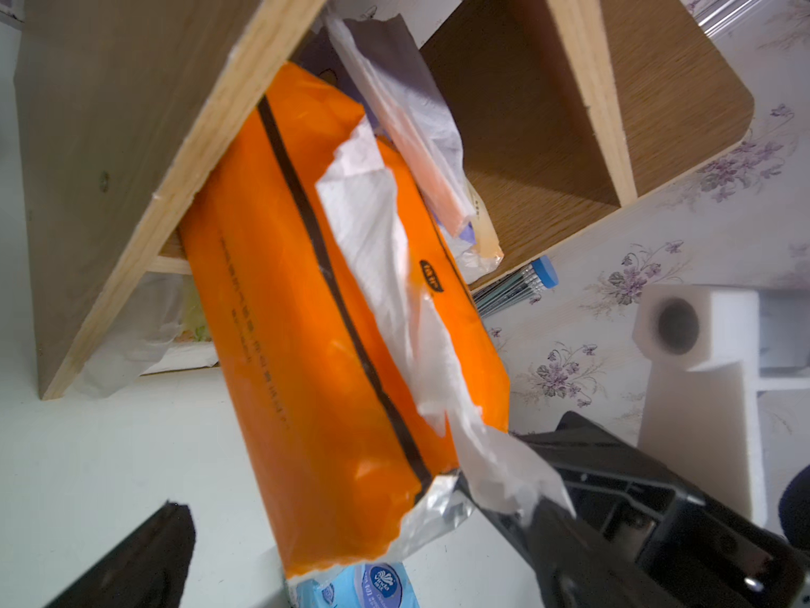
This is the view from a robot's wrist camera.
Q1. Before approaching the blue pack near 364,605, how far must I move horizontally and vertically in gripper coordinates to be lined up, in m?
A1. right: 0.001, down: 0.245

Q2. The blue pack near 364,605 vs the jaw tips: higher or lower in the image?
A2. lower

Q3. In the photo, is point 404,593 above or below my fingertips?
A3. below

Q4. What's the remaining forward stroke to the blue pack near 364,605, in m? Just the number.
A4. 0.099

